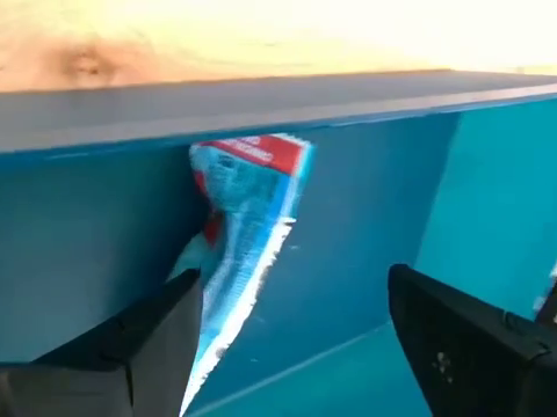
the camera and the spot at (395,50) more than 90 mm apart?
Options: Yes | No
-> Yes
In this picture, how far from the camera is the spot at (93,242)?
Options: 272 mm | 132 mm | 558 mm
-> 132 mm
How far are the spot at (86,313) and the spot at (183,53) from each other?
Options: 174 mm | 479 mm | 288 mm | 105 mm
-> 105 mm
